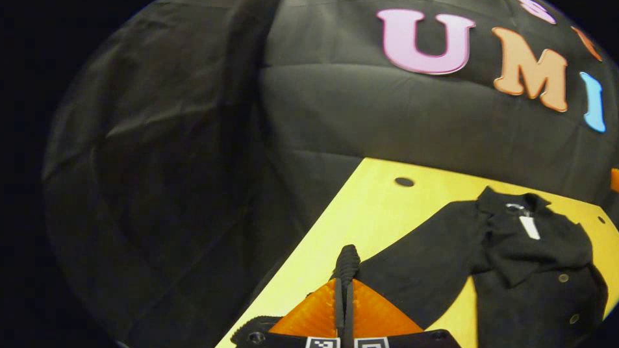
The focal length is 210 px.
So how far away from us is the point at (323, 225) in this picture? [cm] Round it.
34 centimeters
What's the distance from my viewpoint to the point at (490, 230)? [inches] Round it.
9 inches
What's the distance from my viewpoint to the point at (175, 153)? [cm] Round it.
40 centimeters
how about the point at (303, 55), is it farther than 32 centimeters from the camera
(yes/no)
yes
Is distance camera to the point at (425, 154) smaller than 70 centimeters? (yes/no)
yes
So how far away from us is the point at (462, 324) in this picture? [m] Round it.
0.12 meters
